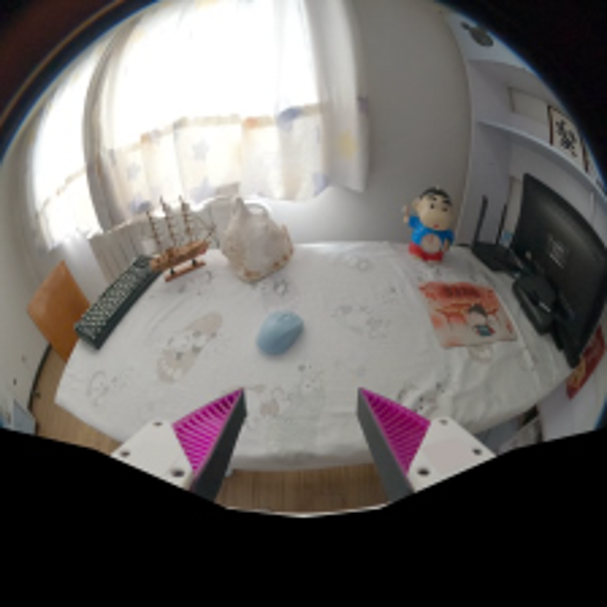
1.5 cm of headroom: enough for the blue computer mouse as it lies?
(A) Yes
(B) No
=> (B) No
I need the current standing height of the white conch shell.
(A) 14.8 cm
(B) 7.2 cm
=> (A) 14.8 cm
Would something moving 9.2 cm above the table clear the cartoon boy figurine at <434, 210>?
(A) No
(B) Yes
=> (A) No
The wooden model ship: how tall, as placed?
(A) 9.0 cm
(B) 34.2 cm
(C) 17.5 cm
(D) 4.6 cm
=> (A) 9.0 cm
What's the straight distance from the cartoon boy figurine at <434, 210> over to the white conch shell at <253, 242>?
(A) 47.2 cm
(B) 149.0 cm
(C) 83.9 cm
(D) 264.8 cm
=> (A) 47.2 cm
